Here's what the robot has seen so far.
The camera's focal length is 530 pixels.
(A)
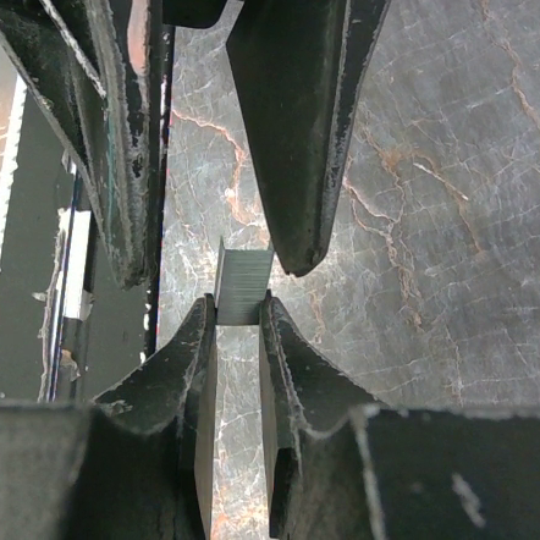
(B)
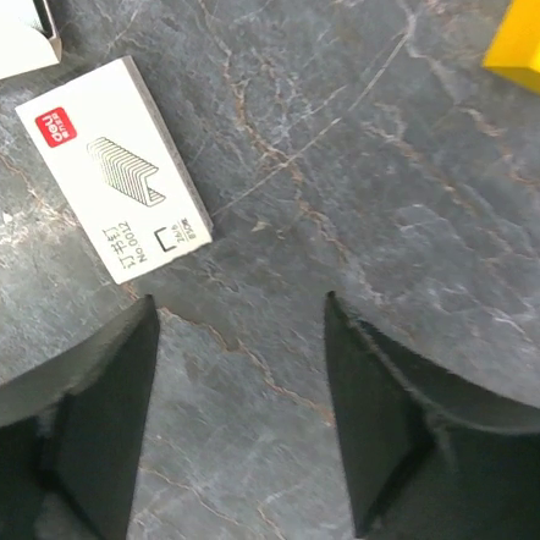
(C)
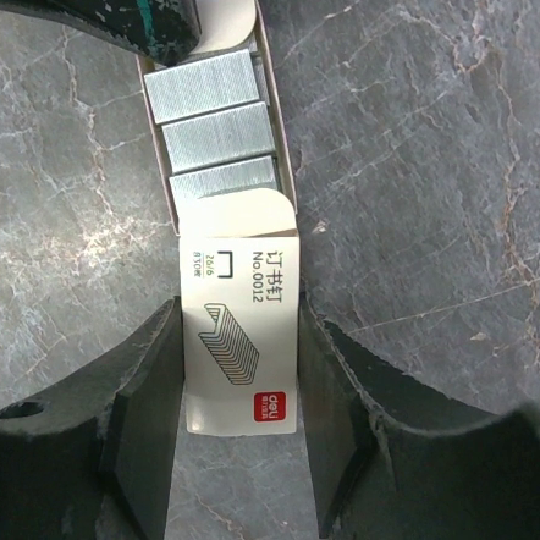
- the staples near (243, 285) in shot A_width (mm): 13
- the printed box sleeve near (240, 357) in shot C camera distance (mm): 137
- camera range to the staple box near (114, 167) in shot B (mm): 138
